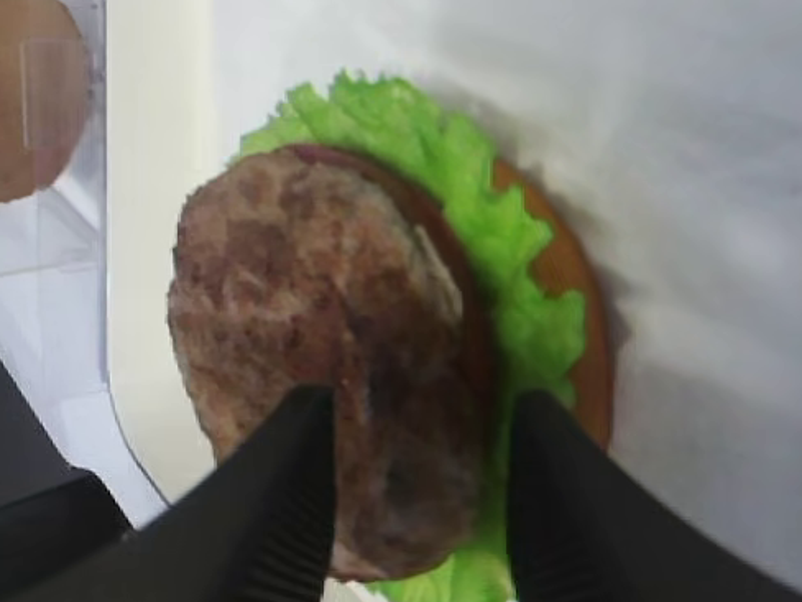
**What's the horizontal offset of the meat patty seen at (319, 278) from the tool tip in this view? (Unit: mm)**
Left 19 mm.

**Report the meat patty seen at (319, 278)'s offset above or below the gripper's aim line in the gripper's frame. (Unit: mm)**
Up 16 mm.

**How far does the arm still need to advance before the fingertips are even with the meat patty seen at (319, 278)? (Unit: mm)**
23 mm.

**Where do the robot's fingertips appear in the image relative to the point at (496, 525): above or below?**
Above.

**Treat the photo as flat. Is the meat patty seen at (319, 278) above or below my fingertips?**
Above.

